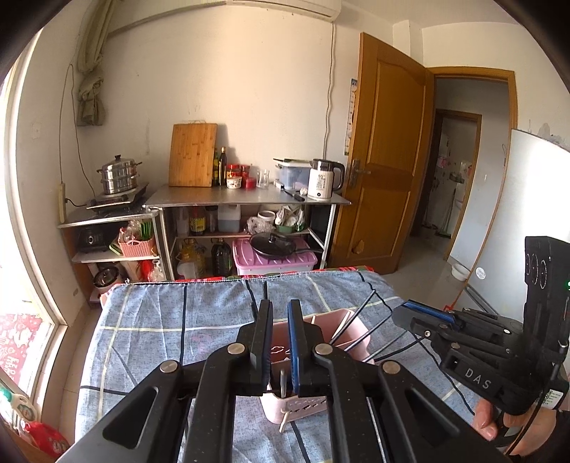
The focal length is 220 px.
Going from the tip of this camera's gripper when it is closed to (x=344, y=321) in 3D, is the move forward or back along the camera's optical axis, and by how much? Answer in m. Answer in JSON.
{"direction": "forward", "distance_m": 0.180}

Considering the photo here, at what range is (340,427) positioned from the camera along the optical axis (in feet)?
0.149

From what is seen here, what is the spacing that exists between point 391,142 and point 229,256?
147.1 cm

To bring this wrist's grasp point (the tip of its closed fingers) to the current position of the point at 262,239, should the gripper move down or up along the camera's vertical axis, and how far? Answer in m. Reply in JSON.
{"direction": "up", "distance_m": 0.102}

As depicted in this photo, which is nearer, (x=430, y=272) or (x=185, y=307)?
(x=185, y=307)

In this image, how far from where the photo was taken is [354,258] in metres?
1.720

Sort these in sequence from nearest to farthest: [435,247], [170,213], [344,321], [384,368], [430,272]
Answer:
[384,368], [344,321], [170,213], [430,272], [435,247]

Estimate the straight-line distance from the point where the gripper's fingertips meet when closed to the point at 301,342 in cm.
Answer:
4.7

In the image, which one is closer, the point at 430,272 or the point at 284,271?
the point at 284,271

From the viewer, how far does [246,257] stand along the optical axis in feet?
4.603

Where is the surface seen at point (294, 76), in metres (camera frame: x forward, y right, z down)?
(1.230, 0.087, -1.266)

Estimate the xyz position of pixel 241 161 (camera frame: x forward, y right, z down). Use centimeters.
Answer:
(145.7, -29.4, -62.3)

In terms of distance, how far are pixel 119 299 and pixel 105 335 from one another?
11.8cm

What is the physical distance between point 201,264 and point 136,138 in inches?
42.18

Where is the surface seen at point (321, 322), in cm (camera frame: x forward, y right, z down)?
(30.2, 5.6, 10.5)

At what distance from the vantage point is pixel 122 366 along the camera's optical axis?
28.4 centimetres

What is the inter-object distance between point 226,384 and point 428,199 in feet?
12.035

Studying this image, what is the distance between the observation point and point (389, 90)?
108.7 centimetres

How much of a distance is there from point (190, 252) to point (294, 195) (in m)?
0.814

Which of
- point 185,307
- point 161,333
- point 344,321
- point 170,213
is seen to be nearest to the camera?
point 344,321

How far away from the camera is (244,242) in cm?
152.6

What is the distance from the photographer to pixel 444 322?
13.2 centimetres

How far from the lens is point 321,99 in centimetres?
136.3

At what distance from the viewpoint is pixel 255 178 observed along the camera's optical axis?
146.4cm

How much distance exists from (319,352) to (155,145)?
163.9 centimetres

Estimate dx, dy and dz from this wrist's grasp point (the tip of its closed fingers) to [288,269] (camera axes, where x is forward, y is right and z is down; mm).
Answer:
(1259, 39, 93)

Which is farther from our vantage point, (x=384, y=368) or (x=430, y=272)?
(x=430, y=272)
